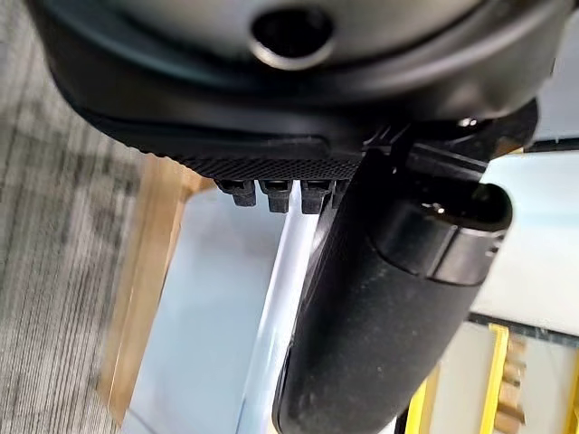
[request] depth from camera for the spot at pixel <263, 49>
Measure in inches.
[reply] 1.7 inches
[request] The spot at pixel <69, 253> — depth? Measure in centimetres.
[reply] 48.0 centimetres
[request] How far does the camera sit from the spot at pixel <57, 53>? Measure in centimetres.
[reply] 4.4 centimetres
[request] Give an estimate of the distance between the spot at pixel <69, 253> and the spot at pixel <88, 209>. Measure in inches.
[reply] 3.3 inches
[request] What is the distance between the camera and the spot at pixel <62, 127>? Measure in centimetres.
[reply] 44.9 centimetres
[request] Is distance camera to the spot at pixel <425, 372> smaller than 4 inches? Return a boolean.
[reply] true
